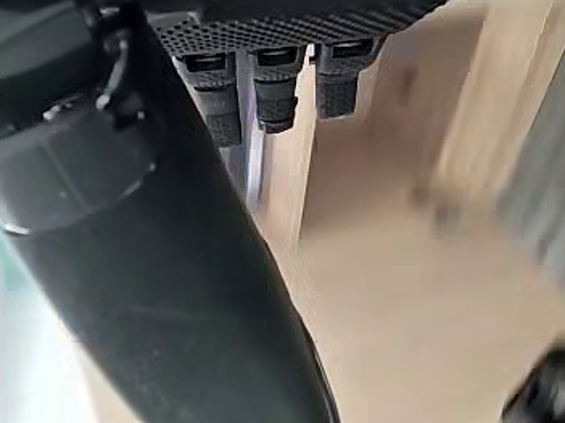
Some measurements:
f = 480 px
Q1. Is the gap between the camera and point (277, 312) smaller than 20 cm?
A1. yes

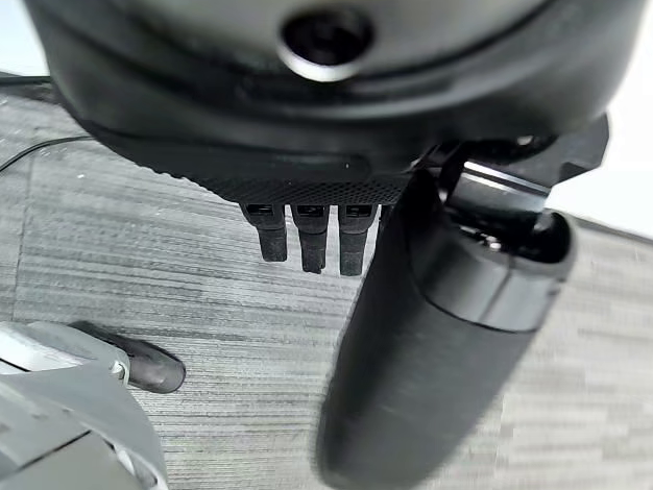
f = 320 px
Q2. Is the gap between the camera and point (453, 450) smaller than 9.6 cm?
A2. yes

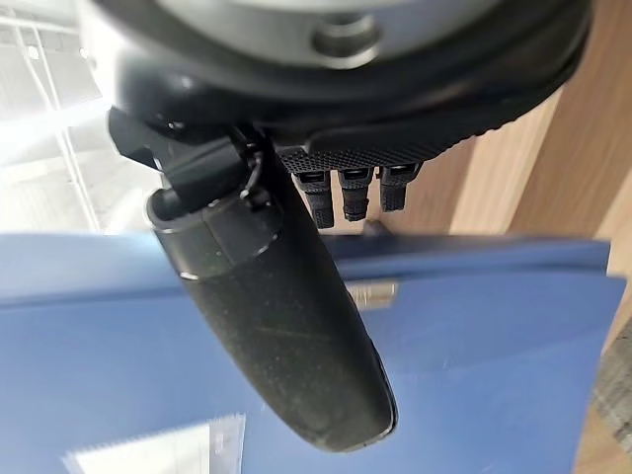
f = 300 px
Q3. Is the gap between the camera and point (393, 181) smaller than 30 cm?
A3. yes

